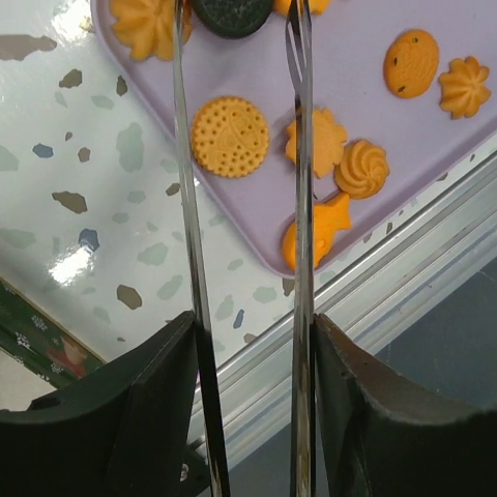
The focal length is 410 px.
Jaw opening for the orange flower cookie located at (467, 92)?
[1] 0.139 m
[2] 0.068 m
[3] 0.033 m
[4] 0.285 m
[3]
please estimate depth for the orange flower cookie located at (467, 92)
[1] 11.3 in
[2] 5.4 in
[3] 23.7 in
[1]
